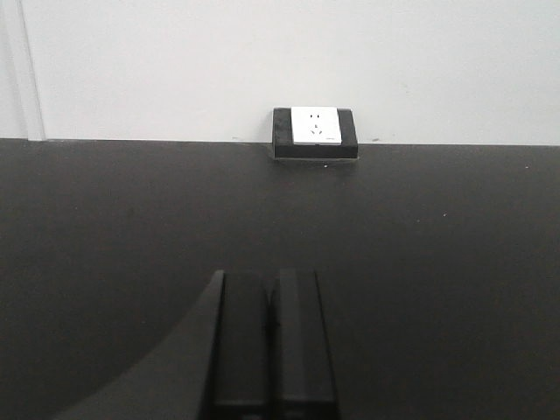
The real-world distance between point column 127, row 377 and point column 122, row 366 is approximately two hundred seventy-five millimetres.
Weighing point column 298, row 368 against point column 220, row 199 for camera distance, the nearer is point column 298, row 368.
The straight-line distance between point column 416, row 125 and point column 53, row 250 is six hundred sixty millimetres.
